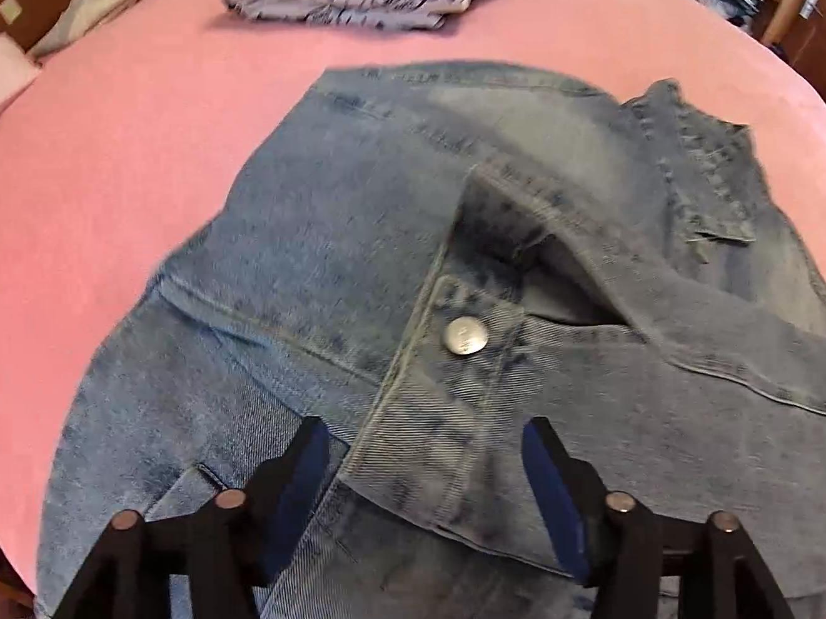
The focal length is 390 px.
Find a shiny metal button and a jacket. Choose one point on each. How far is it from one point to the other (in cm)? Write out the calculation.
Shiny metal button: at (466, 335), depth ≈ 16.8 cm
Jacket: at (361, 254), depth ≈ 18.3 cm
Difference across the image ≈ 6.2 cm
Depth difference = 18.3 - 16.8 = 1.5 cm
Total distance = sqrt(difference across the image^2 + depth difference^2) = sqrt(6.2^2 + 1.5^2) = 6.4 cm
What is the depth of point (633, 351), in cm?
17.3
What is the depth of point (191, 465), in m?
0.140
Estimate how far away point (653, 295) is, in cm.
18.6
